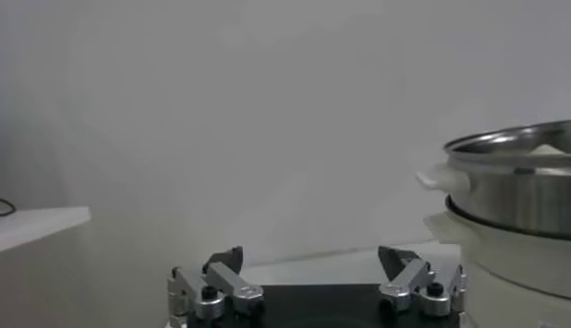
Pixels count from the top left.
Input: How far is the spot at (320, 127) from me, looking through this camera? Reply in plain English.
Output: 68.0 cm, roughly.
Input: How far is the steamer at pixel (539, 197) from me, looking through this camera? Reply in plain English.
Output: 28.1 cm, roughly.
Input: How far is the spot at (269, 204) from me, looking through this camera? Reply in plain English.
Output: 70.8 cm, roughly.
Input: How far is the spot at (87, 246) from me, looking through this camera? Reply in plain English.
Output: 74.7 cm, roughly.
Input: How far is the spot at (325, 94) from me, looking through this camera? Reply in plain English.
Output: 67.0 cm, roughly.
